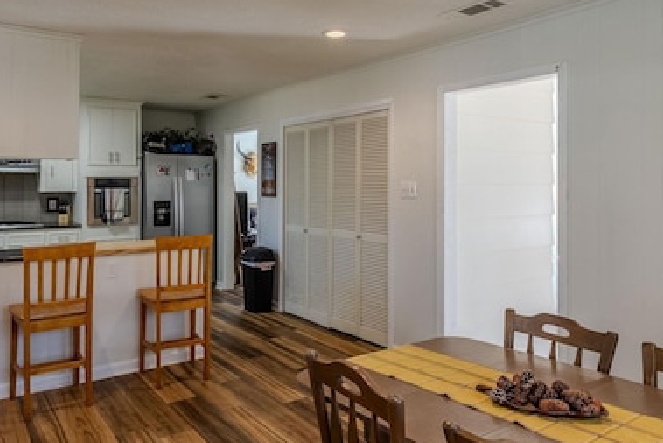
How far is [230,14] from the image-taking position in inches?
122

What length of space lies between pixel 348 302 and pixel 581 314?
2.14 metres

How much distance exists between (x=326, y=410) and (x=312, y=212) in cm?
364

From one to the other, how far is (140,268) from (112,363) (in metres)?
0.69

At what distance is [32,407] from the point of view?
3180mm

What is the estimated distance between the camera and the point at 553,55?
10.4ft

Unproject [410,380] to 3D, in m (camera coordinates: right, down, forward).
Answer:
(0.26, 0.54, 1.87)

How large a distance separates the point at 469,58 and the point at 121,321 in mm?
3107

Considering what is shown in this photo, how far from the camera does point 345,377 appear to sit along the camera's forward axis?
1478mm

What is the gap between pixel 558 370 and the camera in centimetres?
201

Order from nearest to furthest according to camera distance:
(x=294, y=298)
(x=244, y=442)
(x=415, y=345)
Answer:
(x=415, y=345) < (x=244, y=442) < (x=294, y=298)

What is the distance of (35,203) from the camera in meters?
5.96

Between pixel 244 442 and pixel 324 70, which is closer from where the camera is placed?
pixel 244 442

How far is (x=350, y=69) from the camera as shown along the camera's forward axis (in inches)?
182

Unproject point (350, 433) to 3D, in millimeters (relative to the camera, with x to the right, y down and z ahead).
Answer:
(48, 581, 1518)

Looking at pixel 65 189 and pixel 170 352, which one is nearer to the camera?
pixel 170 352

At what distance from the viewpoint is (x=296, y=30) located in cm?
345

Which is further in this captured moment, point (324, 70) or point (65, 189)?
point (65, 189)

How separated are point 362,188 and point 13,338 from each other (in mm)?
2851

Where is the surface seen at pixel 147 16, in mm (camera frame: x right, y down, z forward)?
(-1132, -1260, 3084)

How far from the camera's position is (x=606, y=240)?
3.03 metres

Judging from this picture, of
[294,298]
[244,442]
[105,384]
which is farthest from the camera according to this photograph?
[294,298]

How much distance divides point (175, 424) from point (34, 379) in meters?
1.14
